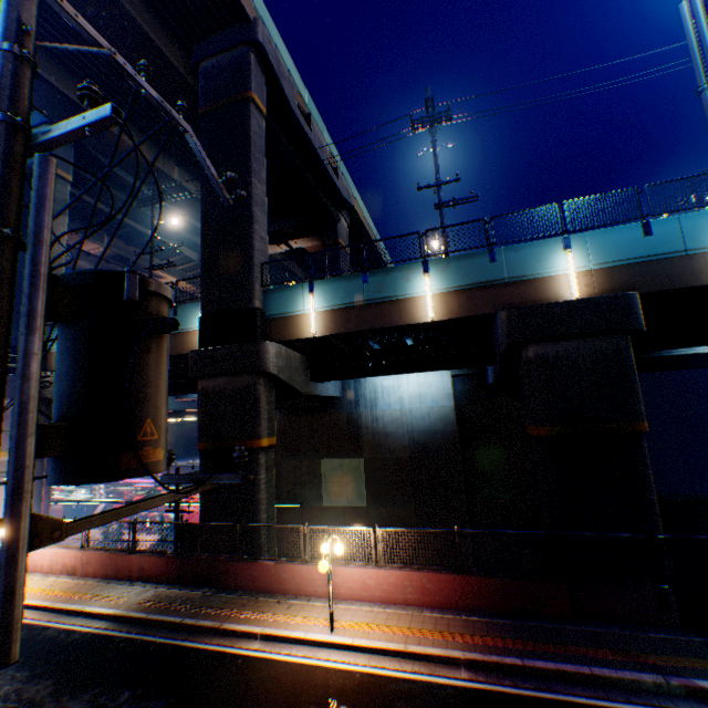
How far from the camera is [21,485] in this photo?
2.12 m

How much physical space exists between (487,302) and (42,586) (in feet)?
67.6

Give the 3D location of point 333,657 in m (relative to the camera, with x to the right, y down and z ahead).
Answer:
(-0.52, 7.78, 9.07)

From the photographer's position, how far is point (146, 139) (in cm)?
453

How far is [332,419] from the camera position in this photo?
24.0m

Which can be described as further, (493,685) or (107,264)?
(107,264)

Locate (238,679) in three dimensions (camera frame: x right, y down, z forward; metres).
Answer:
(-2.79, 7.85, 8.53)

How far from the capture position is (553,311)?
39.8ft

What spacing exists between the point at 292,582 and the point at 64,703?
19.6 feet

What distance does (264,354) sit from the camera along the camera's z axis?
1532cm

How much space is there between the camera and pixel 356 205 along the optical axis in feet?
118

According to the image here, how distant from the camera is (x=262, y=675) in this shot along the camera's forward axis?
862 cm

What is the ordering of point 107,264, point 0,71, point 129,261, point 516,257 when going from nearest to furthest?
point 0,71, point 516,257, point 129,261, point 107,264

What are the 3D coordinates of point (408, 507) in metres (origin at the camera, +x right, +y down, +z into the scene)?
(3.38, 9.45, 21.84)

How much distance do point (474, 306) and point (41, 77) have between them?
2500 cm

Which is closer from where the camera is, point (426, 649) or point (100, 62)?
point (426, 649)

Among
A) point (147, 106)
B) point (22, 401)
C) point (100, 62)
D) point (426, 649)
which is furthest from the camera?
point (147, 106)

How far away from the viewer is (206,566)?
12977mm

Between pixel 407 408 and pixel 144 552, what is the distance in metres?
15.2

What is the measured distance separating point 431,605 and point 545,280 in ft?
38.0

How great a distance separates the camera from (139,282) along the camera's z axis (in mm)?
2869

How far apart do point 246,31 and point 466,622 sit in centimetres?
2666

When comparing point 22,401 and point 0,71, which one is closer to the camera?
point 22,401
